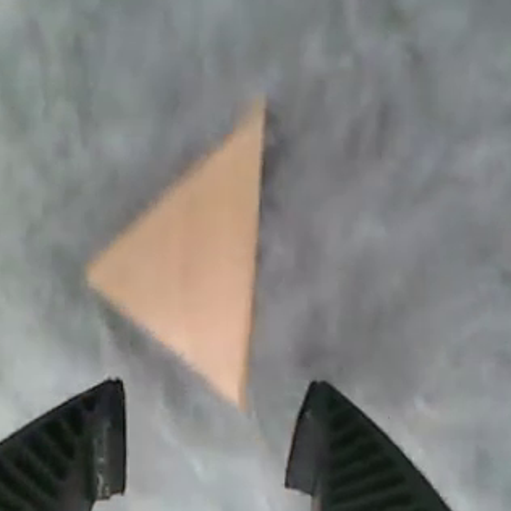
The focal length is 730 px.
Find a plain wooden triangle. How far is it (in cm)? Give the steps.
Location: (178, 272)
Endpoints: (114, 243), (256, 254)
Size in pixels = √((256 - 114)² + (254 - 243)²) = 142 px
Actual size ≈ 2.2 cm
Depth = focal length × actual size / size in pixels = 730 × 2.2 / 142 = 11.3 cm
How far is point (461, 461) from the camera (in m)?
0.129
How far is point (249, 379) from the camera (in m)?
0.125
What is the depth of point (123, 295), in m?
0.119
